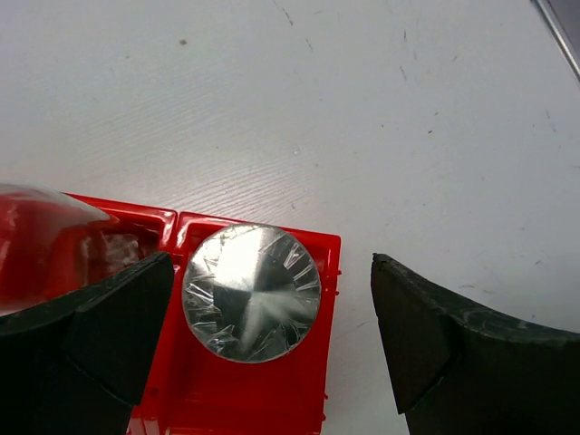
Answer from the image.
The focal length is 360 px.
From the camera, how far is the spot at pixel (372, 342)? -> Looks like 33.4 cm.
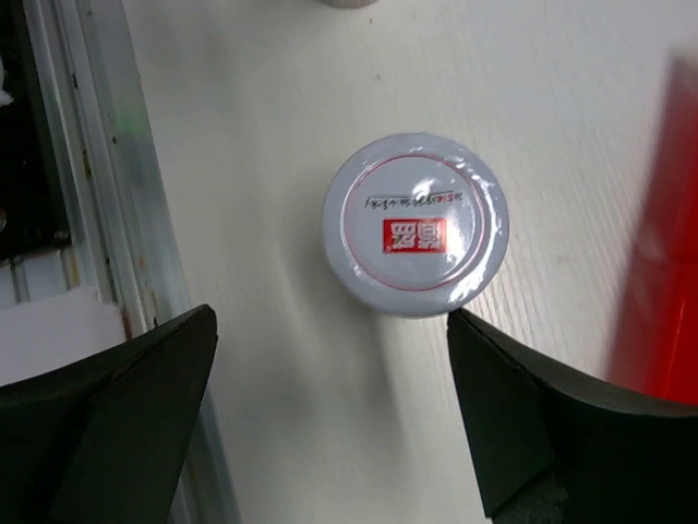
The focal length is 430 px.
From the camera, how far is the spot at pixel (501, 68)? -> Looks like 23.6 cm.
